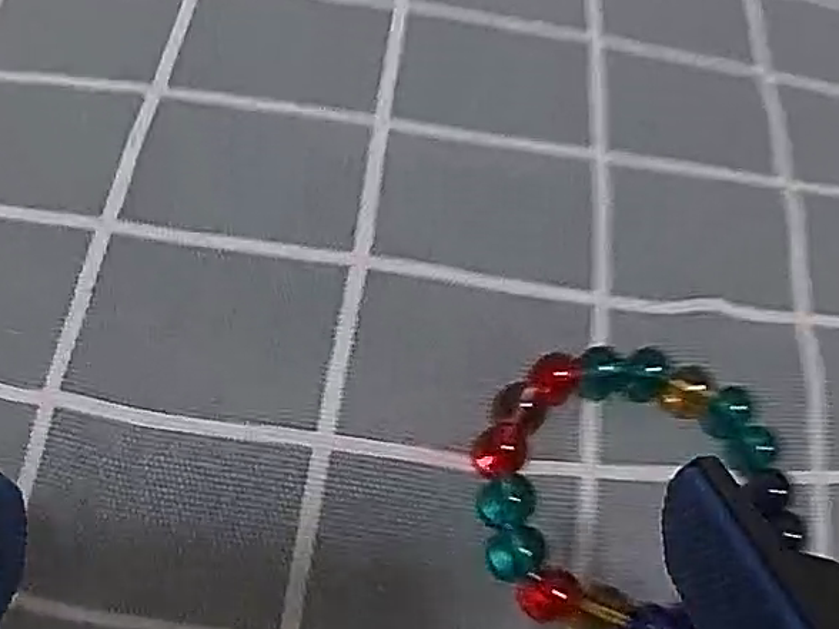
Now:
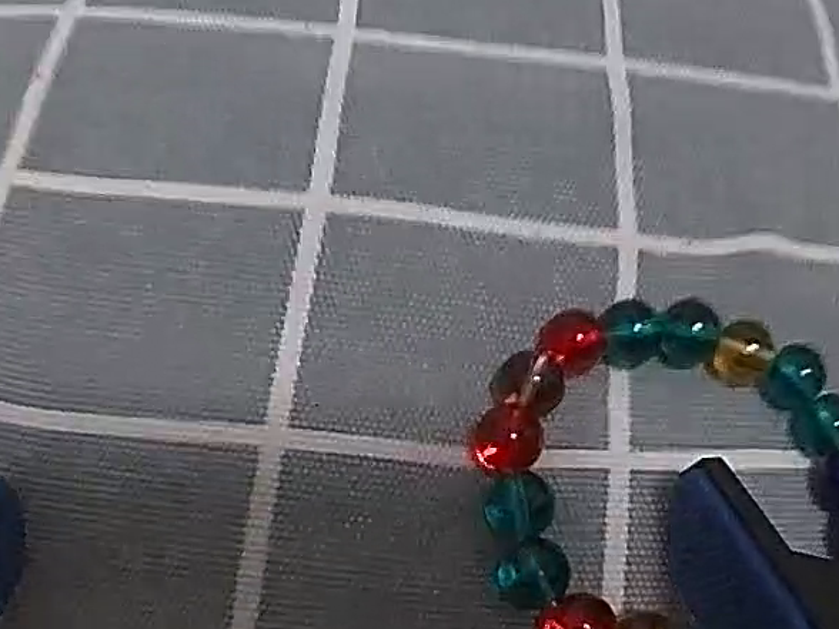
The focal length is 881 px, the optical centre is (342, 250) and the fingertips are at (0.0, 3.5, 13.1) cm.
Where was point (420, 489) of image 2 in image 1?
[435, 486]
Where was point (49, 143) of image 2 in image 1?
[140, 200]
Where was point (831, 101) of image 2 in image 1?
[777, 189]
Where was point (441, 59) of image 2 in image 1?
[460, 147]
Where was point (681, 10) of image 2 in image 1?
[657, 108]
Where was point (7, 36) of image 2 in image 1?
[100, 107]
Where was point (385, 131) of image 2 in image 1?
[414, 205]
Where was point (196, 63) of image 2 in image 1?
[260, 141]
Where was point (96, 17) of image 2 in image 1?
[177, 98]
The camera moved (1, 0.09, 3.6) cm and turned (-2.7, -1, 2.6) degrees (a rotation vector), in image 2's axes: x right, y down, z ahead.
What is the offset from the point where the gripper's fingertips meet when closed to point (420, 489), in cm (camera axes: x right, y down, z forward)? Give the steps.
In image 1: (435, 486)
Lens distortion: small
Without the rotation = (435, 486) rotated by (2.7, 1, -2.6) degrees = (459, 438)
Disparity in y = 438 - 489 = -51 px
Pixels from centre = 438 - 250 = 188 px
Depth = (focal length · move down - pixels from centre · move ahead) / disparity = (881 · 0.09 - 188 · 3.6) / (-51) = (79.29 - 676.8) / (-51) = -597.51 / (-51) = 11.7 cm
Right of the camera = (x - centre x) · depth / focal length = (420 - 342) · 11.7 / 881 = 1.0 cm
Down from the camera = (y - centre y) · depth / focal length = (489 - 250) · 11.7 / 881 = 3.2 cm
Offset = (right, down, depth) - fingertips = (1.0, 3.2, 11.7) - (0.0, 3.5, 13.1) = (1.0, -0.3, -1.4) cm
If I closed now, would that point be between the fingertips? yes
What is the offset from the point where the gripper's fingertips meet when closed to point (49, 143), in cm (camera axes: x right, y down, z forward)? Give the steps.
In image 1: (140, 200)
Lens distortion: too large to triangulate
Depth by eye ≈ 13.9 cm
Right of the camera ≈ -4.8 cm
Down from the camera ≈ -1.8 cm
Offset = (right, down, depth) - fingertips = (-4.8, -1.8, 13.9) - (0.0, 3.5, 13.1) = (-4.8, -5.3, 0.8) cm
If I closed now, would that point be between the fingertips? no
